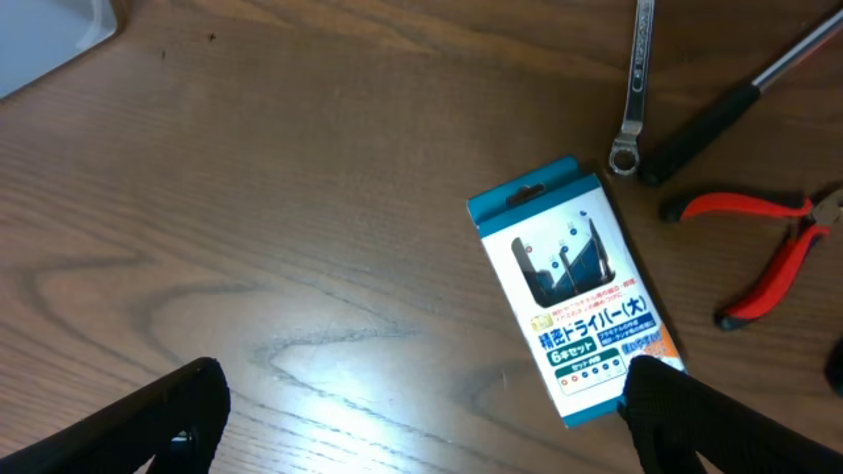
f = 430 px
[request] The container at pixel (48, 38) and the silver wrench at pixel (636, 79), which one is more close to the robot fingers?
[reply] the silver wrench
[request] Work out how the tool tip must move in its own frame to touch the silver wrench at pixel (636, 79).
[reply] right by 13.4 cm, up by 5.0 cm and forward by 20.8 cm
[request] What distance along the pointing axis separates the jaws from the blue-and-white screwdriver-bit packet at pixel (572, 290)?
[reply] 14.2 cm
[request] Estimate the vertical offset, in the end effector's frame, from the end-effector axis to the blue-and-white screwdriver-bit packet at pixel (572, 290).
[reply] down by 6.2 cm
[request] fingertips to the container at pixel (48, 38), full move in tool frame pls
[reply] left by 27.3 cm, up by 7.3 cm and forward by 26.9 cm
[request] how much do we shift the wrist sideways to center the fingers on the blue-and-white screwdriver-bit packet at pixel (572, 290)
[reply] right by 8.9 cm
